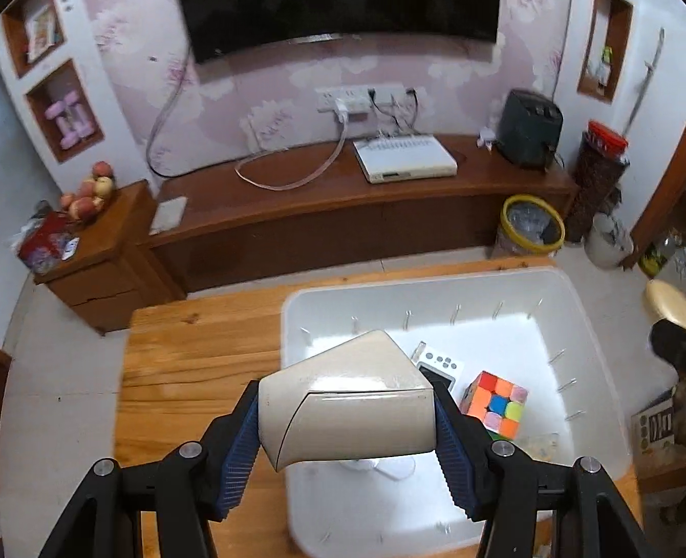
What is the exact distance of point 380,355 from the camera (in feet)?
0.315

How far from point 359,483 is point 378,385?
230 millimetres

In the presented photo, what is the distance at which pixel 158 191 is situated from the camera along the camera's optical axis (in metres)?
1.113

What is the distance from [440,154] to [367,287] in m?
0.917

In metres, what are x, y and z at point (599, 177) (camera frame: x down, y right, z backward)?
(-0.457, 1.066, -0.945)

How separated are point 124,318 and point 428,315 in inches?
48.69

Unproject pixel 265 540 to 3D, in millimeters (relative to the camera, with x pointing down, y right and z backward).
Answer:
(249, -76, -219)

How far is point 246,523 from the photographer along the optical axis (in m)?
0.229

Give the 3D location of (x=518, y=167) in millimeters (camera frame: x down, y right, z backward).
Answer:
(-459, 691, -1059)

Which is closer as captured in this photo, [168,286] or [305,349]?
[305,349]

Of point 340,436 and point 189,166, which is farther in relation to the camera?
point 189,166

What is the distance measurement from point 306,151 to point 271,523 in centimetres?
118.0

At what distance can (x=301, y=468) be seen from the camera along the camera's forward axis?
0.222 m

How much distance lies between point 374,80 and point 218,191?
0.704 metres

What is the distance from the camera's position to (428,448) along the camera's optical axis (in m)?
0.081

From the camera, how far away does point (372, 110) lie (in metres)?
1.101

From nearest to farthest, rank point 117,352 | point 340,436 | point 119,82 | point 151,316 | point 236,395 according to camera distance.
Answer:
point 340,436, point 236,395, point 151,316, point 119,82, point 117,352

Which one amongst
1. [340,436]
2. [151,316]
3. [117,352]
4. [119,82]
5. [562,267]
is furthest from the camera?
[562,267]

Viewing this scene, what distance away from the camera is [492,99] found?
107.6 centimetres

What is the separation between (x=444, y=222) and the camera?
110.3 centimetres

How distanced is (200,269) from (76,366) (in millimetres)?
818

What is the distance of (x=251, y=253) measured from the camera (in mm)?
1094

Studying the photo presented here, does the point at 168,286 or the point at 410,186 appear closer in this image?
the point at 410,186
